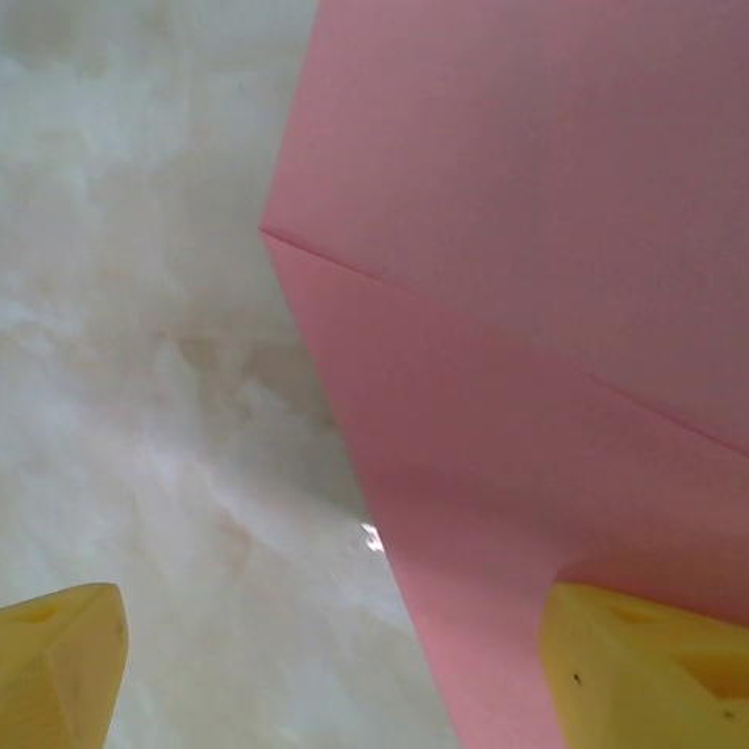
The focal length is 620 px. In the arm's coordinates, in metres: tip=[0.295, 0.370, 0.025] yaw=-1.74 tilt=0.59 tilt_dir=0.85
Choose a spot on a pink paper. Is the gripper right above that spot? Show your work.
Pink paper: at (548, 219)
Where the gripper would land: (378, 573)
Error right in the image: about 0.026 m
Error up in the image: about 0.058 m
Image right, in the arm's axes = (cos(yaw), sin(yaw)) = (cos(-1.74), sin(-1.74)) = (-0.168, -0.986)
Image up, in the arm's axes = (-sin(yaw), cos(yaw)) = (0.986, -0.168)
Move = error right * image right + error up * image up = 0.026 * (-0.168, -0.986) + 0.058 * (0.986, -0.168) = (0.053, -0.035) m
Goal = tip + move = (0.295, 0.370) + (0.053, -0.035) = (0.348, 0.335) m
Distance to move = sqrt(0.053^2 + (-0.035)^2) = 0.064 m
Lined up (within 0.02 m)? 0.064 >= 0.02, so no
